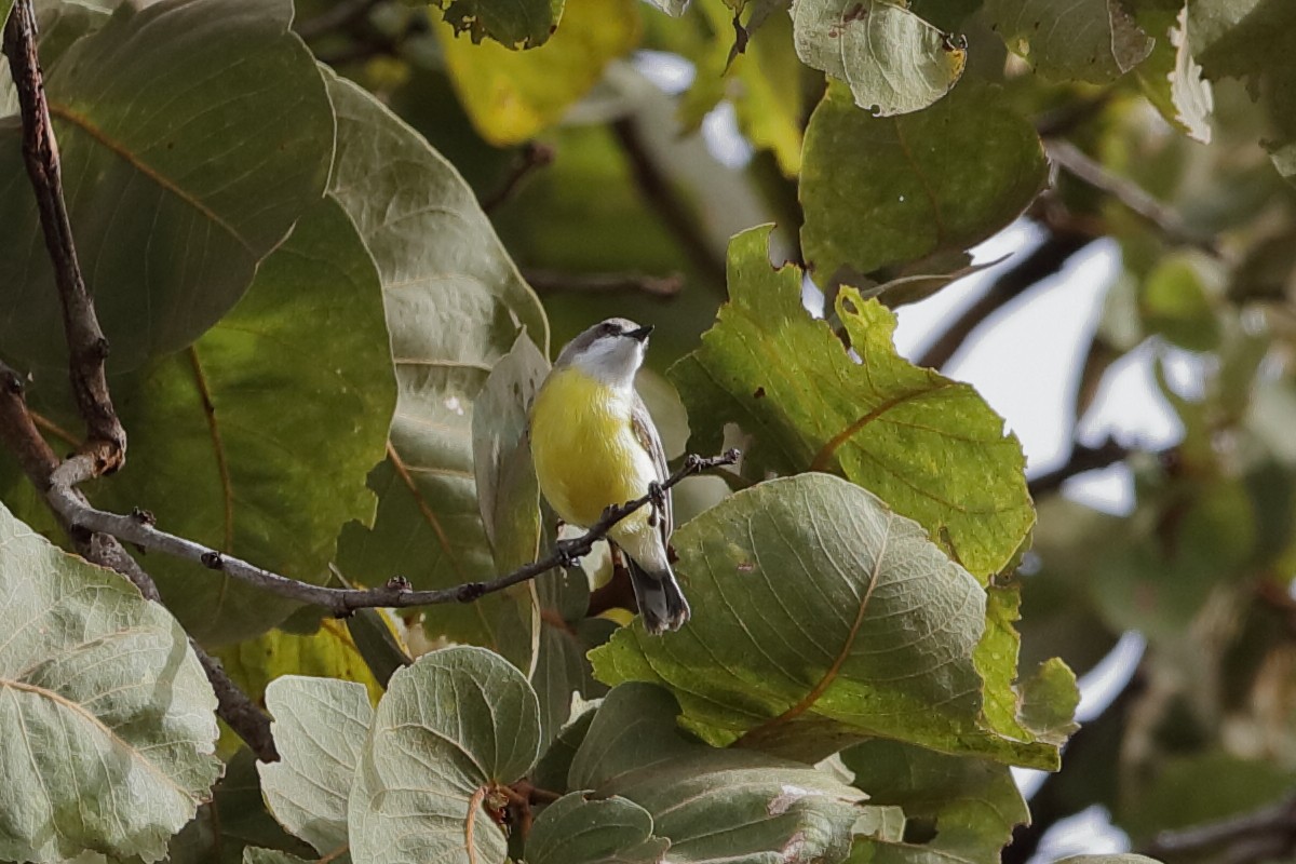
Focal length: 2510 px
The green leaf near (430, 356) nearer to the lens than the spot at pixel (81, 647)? no
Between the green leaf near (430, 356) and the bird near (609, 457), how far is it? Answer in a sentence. It's about 0.068 m.
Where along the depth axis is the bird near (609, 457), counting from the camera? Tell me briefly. Estimated at 0.831 m.
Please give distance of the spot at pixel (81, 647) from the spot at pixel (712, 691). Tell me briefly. ~0.172 m
